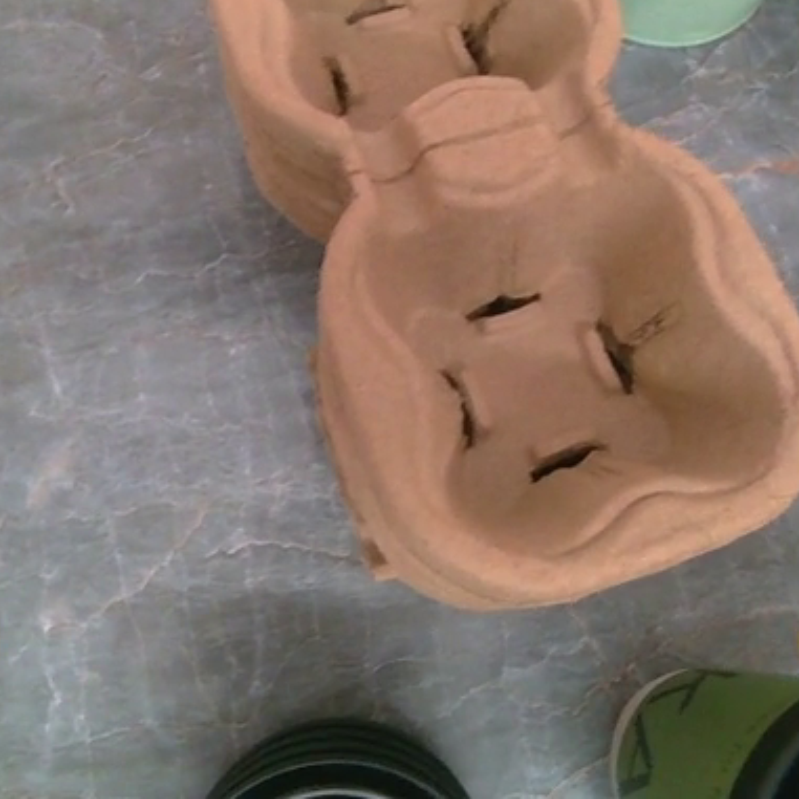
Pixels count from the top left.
Given the gripper's current pointing direction, how far ahead of the fingertips is the brown cup carrier @ <569, 374> in millimetres?
122 mm along the approach axis.

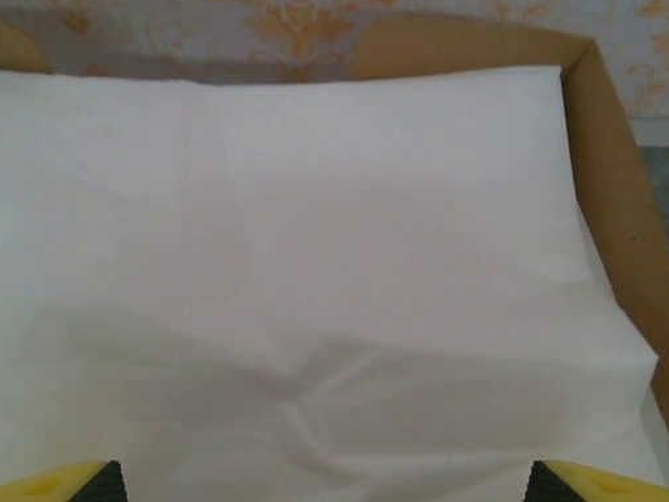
Given the gripper's current pointing direction, how far ahead of the fingertips is the white napkin @ <320, 305> in millimetres?
33 mm along the approach axis.

